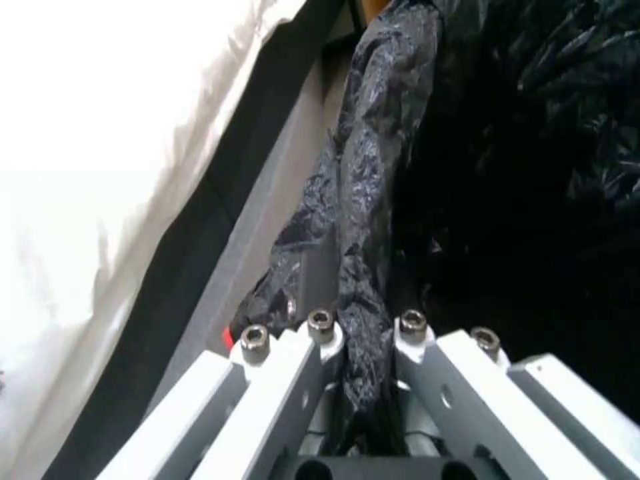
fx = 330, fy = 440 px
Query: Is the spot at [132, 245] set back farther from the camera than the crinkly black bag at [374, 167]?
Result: yes
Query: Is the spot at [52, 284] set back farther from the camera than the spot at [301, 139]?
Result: no
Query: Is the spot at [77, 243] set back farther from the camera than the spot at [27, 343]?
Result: yes
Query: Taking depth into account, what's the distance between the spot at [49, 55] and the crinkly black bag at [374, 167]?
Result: 12.1 in
